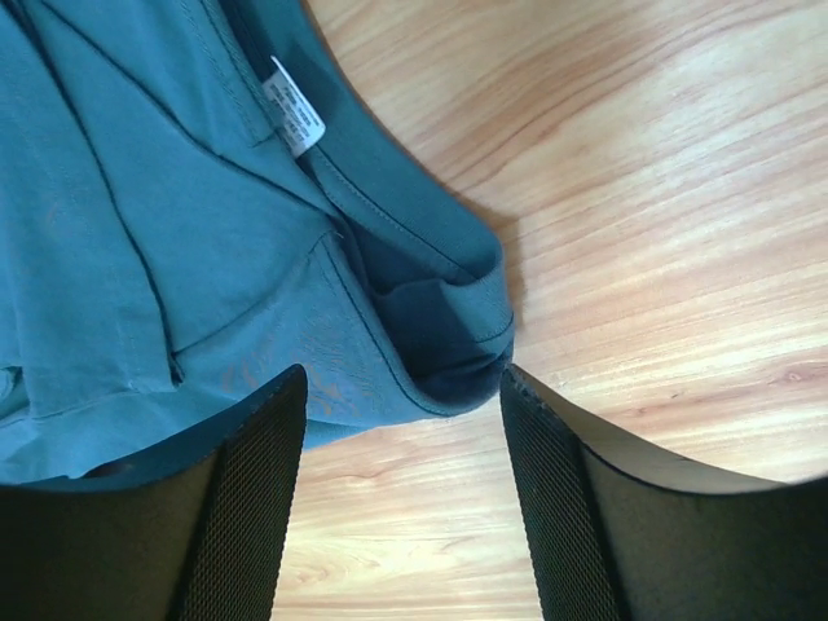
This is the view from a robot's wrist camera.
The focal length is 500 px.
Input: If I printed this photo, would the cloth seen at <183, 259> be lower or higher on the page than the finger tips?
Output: higher
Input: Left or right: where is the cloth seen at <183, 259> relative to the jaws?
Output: left
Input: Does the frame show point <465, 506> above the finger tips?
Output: no
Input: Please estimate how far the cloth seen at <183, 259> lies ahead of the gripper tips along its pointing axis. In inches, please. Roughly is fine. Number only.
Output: 3
